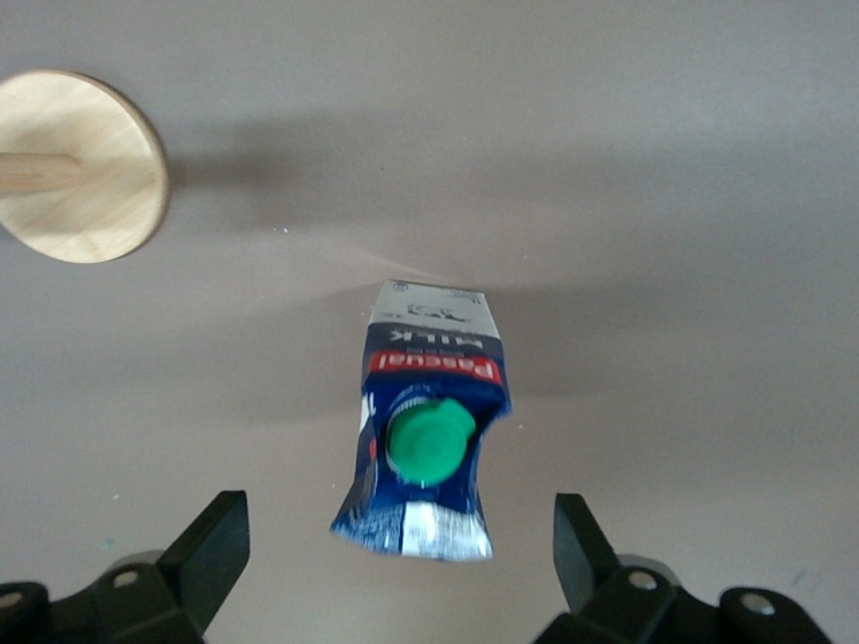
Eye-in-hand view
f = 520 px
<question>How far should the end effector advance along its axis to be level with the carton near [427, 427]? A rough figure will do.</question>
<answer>4 centimeters</answer>
